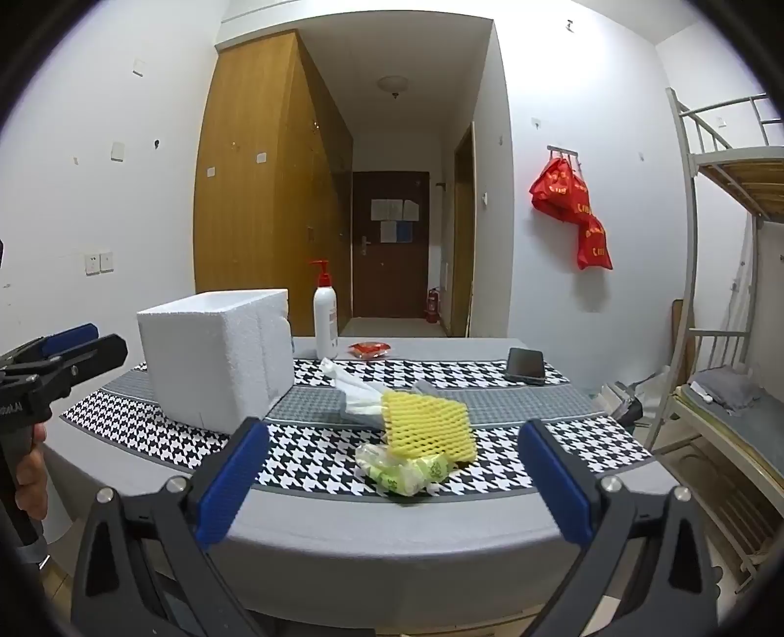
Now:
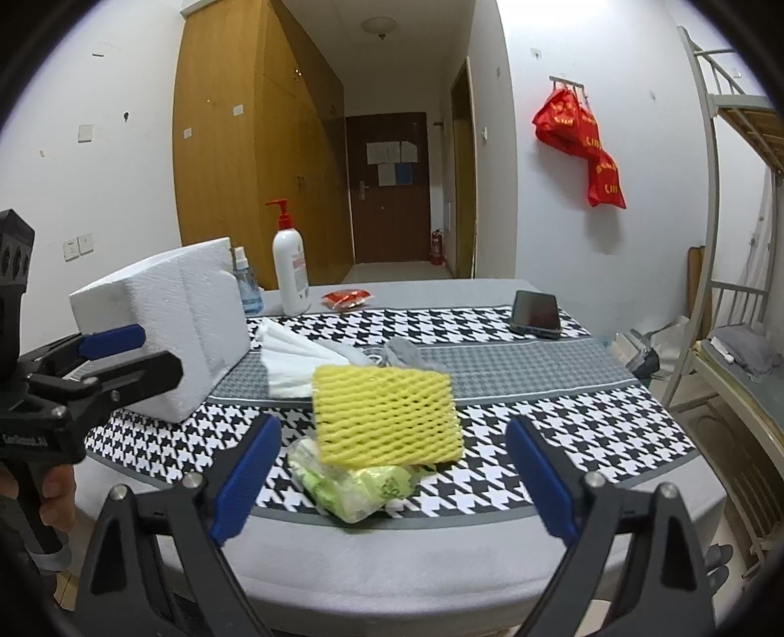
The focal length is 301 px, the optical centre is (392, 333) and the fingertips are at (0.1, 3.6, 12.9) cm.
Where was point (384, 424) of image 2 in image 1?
[428, 431]
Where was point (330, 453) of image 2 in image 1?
[397, 446]
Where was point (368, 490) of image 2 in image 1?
[421, 471]
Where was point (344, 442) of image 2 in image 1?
[405, 439]
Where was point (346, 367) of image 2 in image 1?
[402, 394]
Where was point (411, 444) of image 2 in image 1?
[445, 445]
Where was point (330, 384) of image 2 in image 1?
[395, 403]
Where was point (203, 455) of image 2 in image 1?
[273, 460]
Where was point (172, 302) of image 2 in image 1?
[250, 337]
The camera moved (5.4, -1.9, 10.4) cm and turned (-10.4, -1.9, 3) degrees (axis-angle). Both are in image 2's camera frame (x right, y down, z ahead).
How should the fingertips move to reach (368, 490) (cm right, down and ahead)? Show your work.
Match in image 1: (421, 471)
Lens distortion: noticeable, but triangulation still works here
Corrected for the turn = (421, 471) rotated by (10.4, 1.9, -3) degrees = (434, 408)
Disparity in y = 408 - 490 = -82 px
Pixels from centre = 408 - 333 = 75 px
Depth = (focal length × move down - pixels from centre × move ahead) / disparity = (301 × (-1.9) - 75 × 10.4) / (-82) = (-571.9 - 780) / (-82) = -1351.9 / (-82) = 16.5 cm
Right of the camera ≈ -1.5 cm
Down from the camera ≈ 9.5 cm
From the fingertips = (right, down, depth) - fingertips = (-1.5, 9.5, 16.5) - (0.1, 3.6, 12.9) = (-1.6, 5.9, 3.6) cm
Would the fingertips close on that exact spot? no
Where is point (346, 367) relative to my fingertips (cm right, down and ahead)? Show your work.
Match in image 1: (402, 394)
Lens distortion: small
Corrected for the turn = (402, 394) rotated by (10.4, 1.9, -3) degrees = (413, 338)
Disparity in x = 413 - 346 = 67 px
Pixels from centre = 413 - 392 = 21 px
Depth = (focal length × move right - pixels from centre × move ahead) / disparity = (301 × 5.4 - 21 × 10.4) / 67 = (1625.4 - 218.4) / 67 = 1407 / 67 = 21.0 cm
Right of the camera = (x - centre x) × depth / focal length = (346 - 392) × 21.0 / 301 = -3.2 cm
Down from the camera = (y - centre y) × depth / focal length = (367 - 333) × 21.0 / 301 = 2.4 cm
From the fingertips = (right, down, depth) - fingertips = (-3.2, 2.4, 21.0) - (0.1, 3.6, 12.9) = (-3.3, -1.2, 8.1) cm
Would the fingertips close on that exact spot? no
